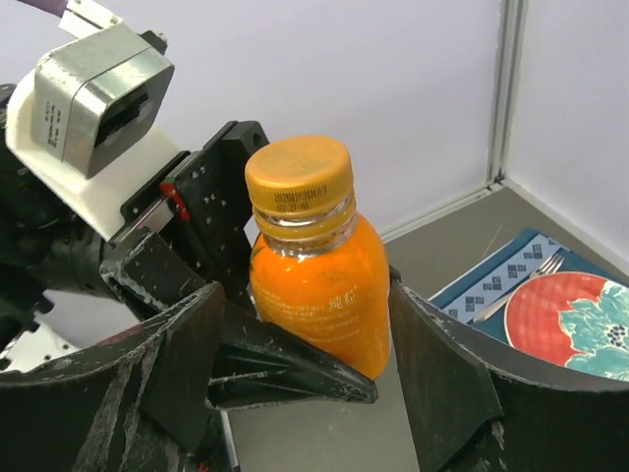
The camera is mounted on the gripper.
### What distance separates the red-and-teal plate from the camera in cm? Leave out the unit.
60.0

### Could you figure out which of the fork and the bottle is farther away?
fork

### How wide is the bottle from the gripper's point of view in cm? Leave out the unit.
5.7

